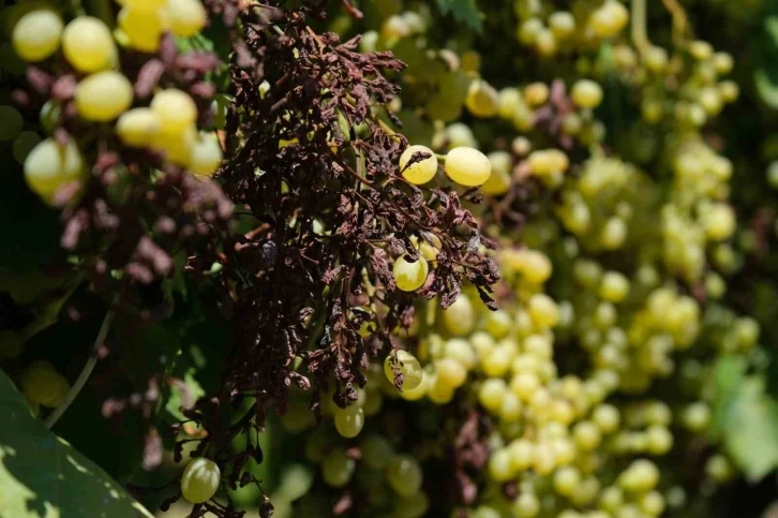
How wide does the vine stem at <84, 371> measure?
0.003 meters or so.

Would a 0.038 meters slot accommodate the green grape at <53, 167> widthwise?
Yes

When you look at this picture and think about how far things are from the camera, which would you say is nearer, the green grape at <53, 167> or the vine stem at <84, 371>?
That's the green grape.

